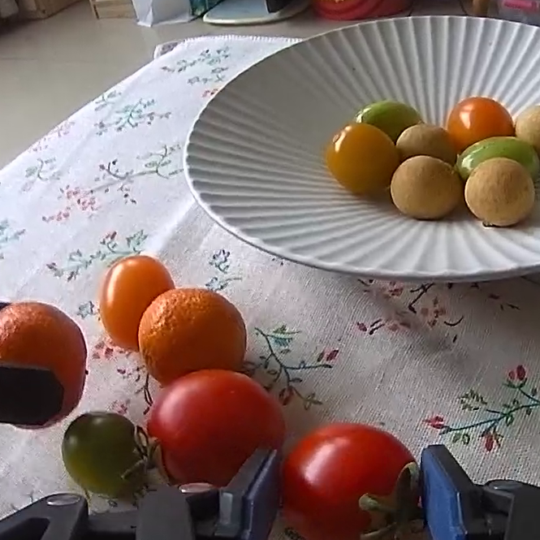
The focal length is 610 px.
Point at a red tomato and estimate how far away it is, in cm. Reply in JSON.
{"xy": [209, 419], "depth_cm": 15.7}
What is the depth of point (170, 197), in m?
0.288
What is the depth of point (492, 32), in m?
0.293
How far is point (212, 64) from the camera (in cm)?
39.5
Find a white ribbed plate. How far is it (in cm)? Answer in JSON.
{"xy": [254, 151], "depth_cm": 25.0}
